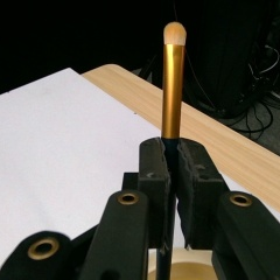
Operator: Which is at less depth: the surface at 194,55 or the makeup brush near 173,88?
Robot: makeup brush near 173,88
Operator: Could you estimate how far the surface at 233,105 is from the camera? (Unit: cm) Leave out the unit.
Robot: 131.1
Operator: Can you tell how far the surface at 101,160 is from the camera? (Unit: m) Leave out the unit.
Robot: 0.321
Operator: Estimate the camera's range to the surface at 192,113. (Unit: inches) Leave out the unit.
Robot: 16.3
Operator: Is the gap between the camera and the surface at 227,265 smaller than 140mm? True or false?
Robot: True
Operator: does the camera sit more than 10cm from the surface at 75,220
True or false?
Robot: True
